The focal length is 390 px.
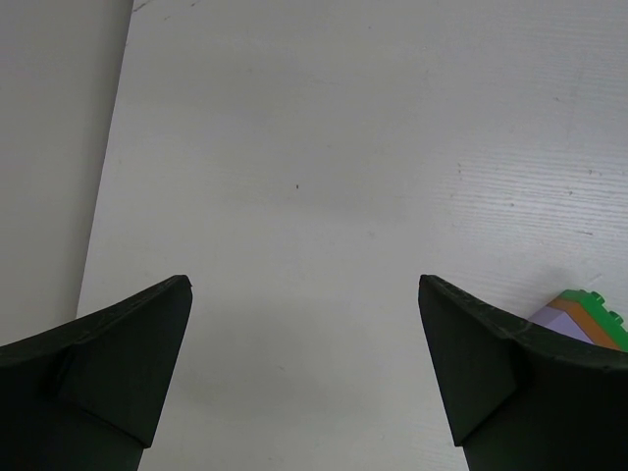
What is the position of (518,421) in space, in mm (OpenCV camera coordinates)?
(41, 36, 77)

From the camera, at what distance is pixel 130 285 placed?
1.094 ft

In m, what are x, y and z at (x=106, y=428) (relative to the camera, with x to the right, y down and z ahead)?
(-0.051, 0.046, 0.092)

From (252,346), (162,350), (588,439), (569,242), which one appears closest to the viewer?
(588,439)

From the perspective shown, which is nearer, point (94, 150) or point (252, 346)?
point (252, 346)

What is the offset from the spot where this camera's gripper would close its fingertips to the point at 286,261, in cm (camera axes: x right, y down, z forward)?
(-1.9, 0.0, 15.9)

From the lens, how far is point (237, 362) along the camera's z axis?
31.2cm

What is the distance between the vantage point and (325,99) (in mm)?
309

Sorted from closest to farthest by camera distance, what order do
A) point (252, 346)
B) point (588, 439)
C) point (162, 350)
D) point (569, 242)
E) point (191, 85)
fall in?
point (588, 439) → point (162, 350) → point (569, 242) → point (252, 346) → point (191, 85)

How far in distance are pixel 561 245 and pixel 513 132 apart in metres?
0.089

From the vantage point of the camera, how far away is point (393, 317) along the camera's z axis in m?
0.291

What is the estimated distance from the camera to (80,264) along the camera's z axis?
1.137ft

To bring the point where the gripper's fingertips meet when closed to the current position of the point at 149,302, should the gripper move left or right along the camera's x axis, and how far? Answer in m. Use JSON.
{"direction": "left", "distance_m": 0.045}

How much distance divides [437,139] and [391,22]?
103mm

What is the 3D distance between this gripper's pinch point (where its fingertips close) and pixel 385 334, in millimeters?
163

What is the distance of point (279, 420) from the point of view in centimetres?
30.4

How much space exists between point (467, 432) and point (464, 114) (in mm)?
247

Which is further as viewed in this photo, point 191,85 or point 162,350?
point 191,85

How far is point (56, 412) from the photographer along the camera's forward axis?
0.075 m

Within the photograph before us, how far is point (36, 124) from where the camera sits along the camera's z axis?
0.294m

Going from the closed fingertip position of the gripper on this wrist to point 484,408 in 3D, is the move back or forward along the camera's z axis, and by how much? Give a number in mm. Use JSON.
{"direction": "back", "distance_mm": 57}

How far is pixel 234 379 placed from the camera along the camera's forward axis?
1.025ft

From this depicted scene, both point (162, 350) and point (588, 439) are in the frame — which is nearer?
point (588, 439)

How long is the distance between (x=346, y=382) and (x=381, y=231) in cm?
11.9

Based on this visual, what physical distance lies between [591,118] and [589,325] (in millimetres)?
147

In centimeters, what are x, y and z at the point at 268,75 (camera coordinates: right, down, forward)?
(-4.0, -13.8, 31.9)
